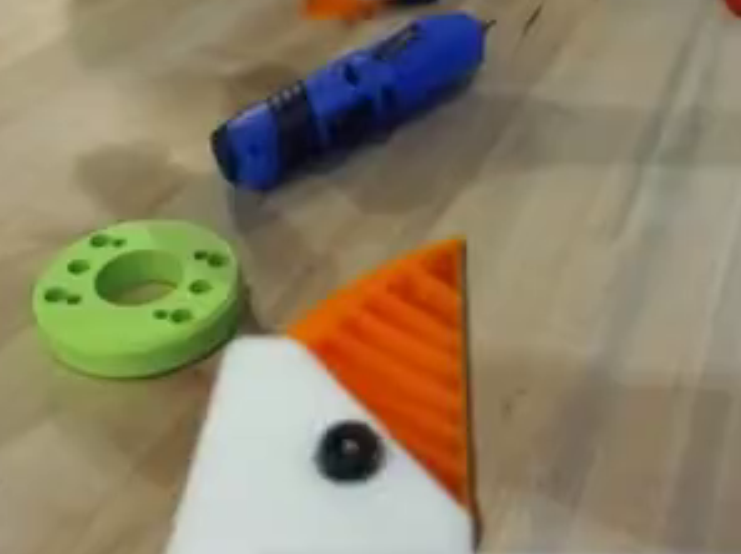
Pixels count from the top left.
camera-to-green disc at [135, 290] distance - 42.0 cm
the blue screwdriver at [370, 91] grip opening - 4.8 cm
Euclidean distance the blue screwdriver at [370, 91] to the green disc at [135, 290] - 17.7 cm
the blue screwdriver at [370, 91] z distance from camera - 52.0 cm
